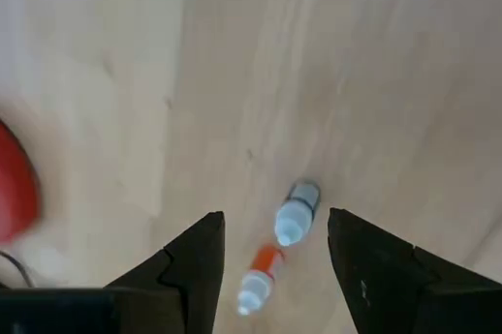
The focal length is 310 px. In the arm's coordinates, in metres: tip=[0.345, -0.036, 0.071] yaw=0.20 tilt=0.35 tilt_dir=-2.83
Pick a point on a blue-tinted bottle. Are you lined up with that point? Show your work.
Blue-tinted bottle: pixel (298, 215)
Spot straight below the gripper: (309, 150)
Offset right in the image ~ 0.002 m
Offset up in the image ~ -0.023 m
Image right, in the arm's axes = (cos(yaw), sin(yaw)) = (cos(0.20), sin(0.20)) = (0.980, 0.199)
Image up, in the arm's axes = (-sin(yaw), cos(yaw)) = (-0.199, 0.980)
Move = offset right * image right + offset up * image up = 0.002 * (0.980, 0.199) + (-0.023) * (-0.199, 0.980) = (0.007, -0.022) m
New position = tip + move = (0.345, -0.036) + (0.007, -0.022) = (0.352, -0.058) m
Distance to move = sqrt(0.007**2 + (-0.022)**2) = 0.023 m
Lined up (within 0.02 m)? 0.023 >= 0.02, so no
